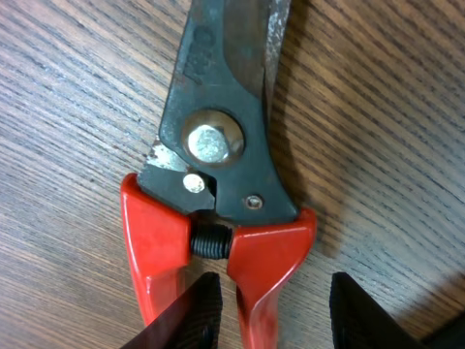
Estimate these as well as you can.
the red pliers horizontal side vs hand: left
